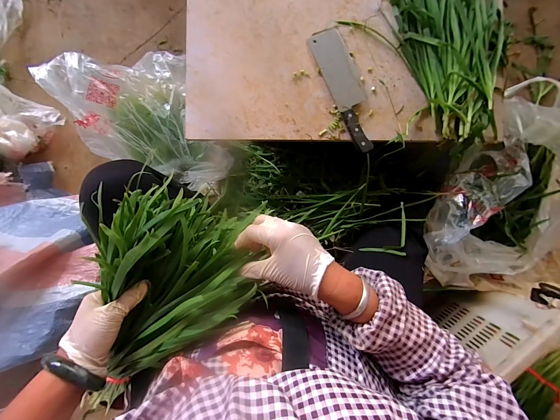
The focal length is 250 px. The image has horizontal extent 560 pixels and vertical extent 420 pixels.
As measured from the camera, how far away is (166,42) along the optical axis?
0.883 m

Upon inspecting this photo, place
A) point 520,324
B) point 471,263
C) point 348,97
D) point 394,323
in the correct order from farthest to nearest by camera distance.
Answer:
point 471,263 > point 520,324 > point 348,97 > point 394,323

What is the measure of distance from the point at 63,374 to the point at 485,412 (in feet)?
1.473

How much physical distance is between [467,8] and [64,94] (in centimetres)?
83.0

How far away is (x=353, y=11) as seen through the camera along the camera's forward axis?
542 mm

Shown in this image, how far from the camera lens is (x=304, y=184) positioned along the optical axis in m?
0.612

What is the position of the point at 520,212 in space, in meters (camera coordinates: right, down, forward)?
(0.758, 0.006, 0.790)

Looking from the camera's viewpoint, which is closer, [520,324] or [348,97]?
[348,97]

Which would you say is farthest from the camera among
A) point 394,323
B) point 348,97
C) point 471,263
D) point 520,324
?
point 471,263

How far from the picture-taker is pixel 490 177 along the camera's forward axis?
2.176 ft

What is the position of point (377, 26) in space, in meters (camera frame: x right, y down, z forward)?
(0.211, -0.396, 0.540)

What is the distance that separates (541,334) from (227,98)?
0.823 meters

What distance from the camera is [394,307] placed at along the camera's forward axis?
0.968 feet

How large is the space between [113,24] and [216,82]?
709mm

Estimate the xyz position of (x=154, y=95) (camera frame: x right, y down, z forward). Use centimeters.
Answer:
(-28.6, -26.2, 56.8)

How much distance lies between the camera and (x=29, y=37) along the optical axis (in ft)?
2.931

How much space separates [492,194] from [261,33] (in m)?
0.679

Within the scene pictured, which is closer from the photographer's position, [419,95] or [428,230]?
[419,95]

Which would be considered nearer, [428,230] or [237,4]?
[237,4]

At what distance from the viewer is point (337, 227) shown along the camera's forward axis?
0.601m

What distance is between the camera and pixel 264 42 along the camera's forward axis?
0.541 meters

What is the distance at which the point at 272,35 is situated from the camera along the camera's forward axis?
1.784 ft

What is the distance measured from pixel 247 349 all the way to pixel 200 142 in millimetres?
515
